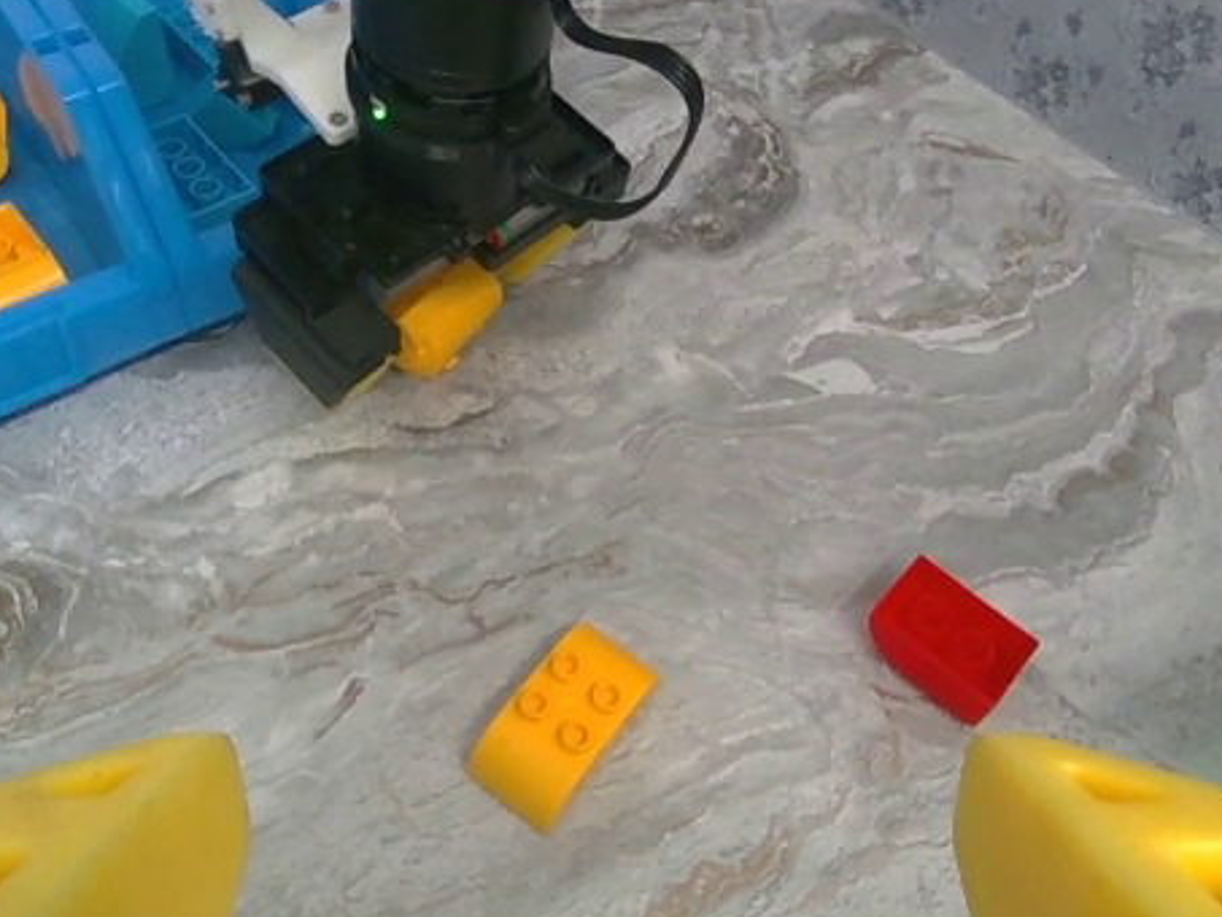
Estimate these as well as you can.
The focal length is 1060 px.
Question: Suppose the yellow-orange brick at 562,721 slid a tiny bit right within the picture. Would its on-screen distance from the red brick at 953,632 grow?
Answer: No

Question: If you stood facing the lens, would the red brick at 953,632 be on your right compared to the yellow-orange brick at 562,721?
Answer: No

